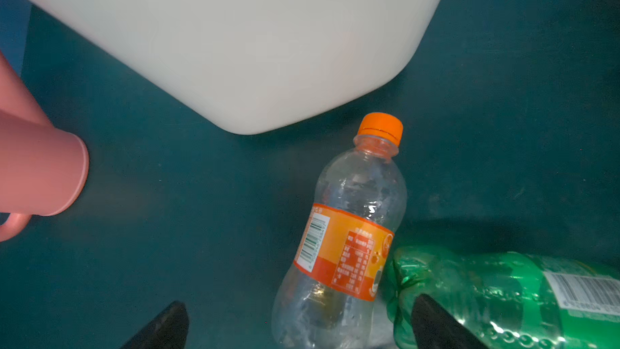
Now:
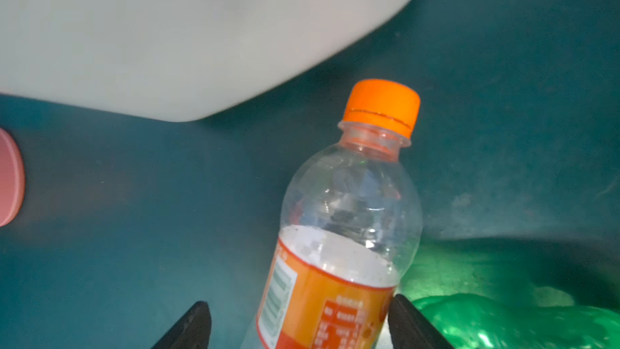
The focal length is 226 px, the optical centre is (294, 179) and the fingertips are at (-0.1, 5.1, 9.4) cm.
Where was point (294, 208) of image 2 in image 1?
[324, 190]
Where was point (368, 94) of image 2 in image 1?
[373, 119]
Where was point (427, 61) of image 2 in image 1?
[406, 111]
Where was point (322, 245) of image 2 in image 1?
[347, 200]
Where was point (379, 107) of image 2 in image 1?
[380, 126]
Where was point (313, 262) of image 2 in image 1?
[342, 209]
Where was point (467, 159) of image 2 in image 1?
[435, 171]
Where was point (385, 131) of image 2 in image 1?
[384, 139]
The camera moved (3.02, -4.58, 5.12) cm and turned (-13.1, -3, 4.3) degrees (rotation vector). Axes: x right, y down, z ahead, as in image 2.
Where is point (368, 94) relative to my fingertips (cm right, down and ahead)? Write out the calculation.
In image 1: (373, 119)
Lens distortion: small
With the camera's turn undone = (373, 119) rotated by (13.1, 3, -4.3) degrees = (388, 50)
Shift in y = 50 - 94 = -44 px
Pixels from centre = 50 - 179 = -129 px
Depth = (focal length * move down - pixels from centre * move ahead) / shift = (226 * (-4.58) - (-129) * 5.12) / (-44) = (-1035.08 - (-660.48)) / (-44) = -374.6 / (-44) = 8.5 cm
Right of the camera ~ 2.8 cm
Down from the camera ~ -3.0 cm
From the fingertips = (right, down, depth) - fingertips = (2.8, -3.0, 8.5) - (-0.1, 5.1, 9.4) = (2.9, -8.1, -0.9) cm
Would closing now pinch that exact spot? no
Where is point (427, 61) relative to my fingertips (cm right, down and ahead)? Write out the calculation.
In image 1: (406, 111)
Lens distortion: small
With the camera's turn undone = (406, 111) rotated by (13.1, 3, -4.3) degrees = (426, 36)
Shift in y = 36 - 61 = -25 px
Pixels from centre = 36 - 179 = -143 px
Depth = (focal length * move down - pixels from centre * move ahead) / shift = (226 * (-4.58) - (-143) * 5.12) / (-25) = (-1035.08 - (-732.16)) / (-25) = -302.92 / (-25) = 12.1 cm
Right of the camera ~ 7.1 cm
Down from the camera ~ -5.9 cm
From the fingertips = (right, down, depth) - fingertips = (7.1, -5.9, 12.1) - (-0.1, 5.1, 9.4) = (7.2, -11.0, 2.7) cm
Would closing now pinch that exact spot? no
